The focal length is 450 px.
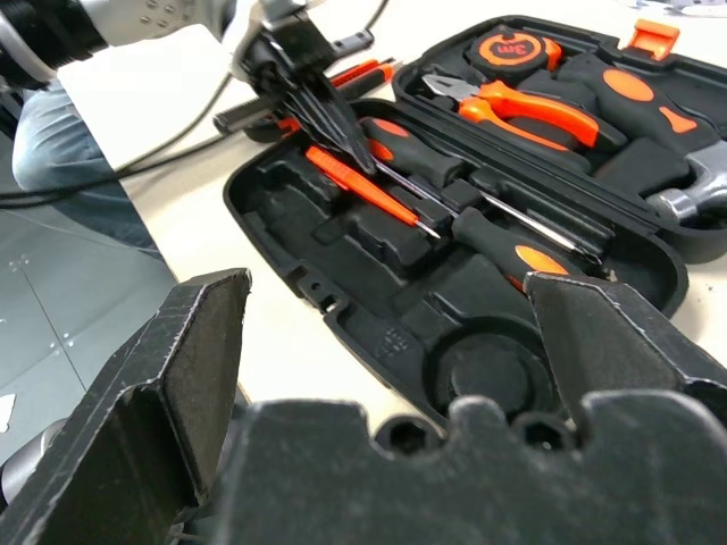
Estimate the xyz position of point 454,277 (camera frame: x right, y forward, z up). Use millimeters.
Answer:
(48, 225, -4)

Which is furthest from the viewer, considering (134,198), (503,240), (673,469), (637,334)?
(134,198)

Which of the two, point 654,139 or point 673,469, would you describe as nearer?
point 673,469

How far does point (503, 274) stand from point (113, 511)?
0.199 metres

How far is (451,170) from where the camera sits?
27.0cm

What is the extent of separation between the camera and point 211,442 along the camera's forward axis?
71mm

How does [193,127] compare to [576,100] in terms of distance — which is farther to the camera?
[193,127]

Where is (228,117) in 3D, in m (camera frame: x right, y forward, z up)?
(-0.091, 0.313, 0.106)

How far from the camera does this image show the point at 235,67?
0.989 ft

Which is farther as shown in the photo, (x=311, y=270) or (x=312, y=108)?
(x=312, y=108)

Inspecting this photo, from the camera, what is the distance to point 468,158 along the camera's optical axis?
0.910 feet

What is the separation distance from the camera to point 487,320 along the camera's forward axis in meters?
0.208

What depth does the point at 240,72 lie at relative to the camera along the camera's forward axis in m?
0.303

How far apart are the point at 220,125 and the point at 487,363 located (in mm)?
241

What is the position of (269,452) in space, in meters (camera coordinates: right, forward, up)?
(-0.009, 0.046, -0.019)

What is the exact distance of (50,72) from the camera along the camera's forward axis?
28.4cm

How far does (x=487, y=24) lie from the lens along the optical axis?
0.359 meters

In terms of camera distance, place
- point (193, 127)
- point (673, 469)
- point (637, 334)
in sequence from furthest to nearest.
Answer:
1. point (193, 127)
2. point (637, 334)
3. point (673, 469)

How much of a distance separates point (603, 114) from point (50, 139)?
45.72 inches

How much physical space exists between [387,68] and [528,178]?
0.194 meters

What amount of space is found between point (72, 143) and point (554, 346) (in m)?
1.194

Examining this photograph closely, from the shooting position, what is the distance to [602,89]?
0.935ft

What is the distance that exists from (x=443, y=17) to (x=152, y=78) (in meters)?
0.307
